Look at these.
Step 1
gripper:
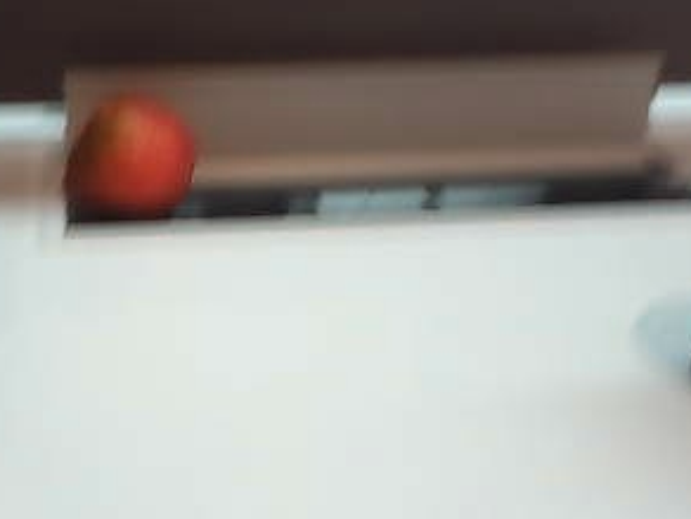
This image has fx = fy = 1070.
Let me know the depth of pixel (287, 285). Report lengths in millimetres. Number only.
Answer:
533
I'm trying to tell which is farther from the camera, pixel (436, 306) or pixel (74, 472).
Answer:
pixel (436, 306)
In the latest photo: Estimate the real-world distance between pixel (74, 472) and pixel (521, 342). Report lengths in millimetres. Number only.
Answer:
215
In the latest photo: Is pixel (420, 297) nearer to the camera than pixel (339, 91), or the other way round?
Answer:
pixel (420, 297)
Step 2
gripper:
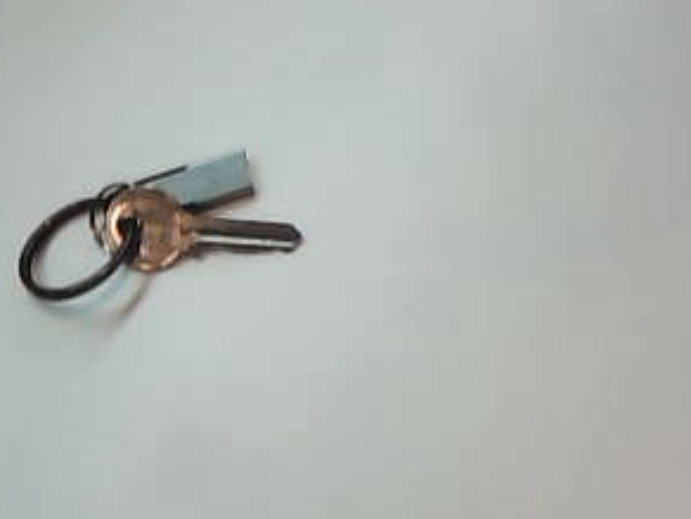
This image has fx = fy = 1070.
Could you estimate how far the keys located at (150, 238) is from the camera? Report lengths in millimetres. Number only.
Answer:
288
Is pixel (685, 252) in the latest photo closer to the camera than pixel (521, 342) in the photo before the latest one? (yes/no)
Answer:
yes
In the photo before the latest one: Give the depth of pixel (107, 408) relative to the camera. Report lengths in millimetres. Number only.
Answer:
429
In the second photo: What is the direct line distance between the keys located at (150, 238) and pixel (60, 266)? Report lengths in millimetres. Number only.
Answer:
29
